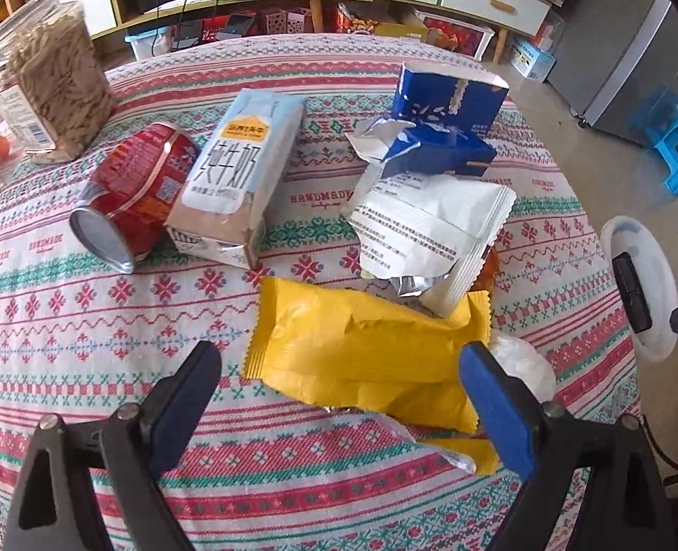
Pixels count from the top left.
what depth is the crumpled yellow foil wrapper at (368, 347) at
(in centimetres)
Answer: Its depth is about 13.5 centimetres.
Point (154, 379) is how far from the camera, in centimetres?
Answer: Around 14.0 centimetres.
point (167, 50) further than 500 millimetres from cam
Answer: Yep
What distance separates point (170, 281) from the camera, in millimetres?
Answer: It's about 164 millimetres away.
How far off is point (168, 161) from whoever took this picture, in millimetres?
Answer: 155 millimetres from the camera.
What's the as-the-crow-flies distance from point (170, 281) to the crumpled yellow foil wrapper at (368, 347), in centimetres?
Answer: Looks like 11.7 centimetres.
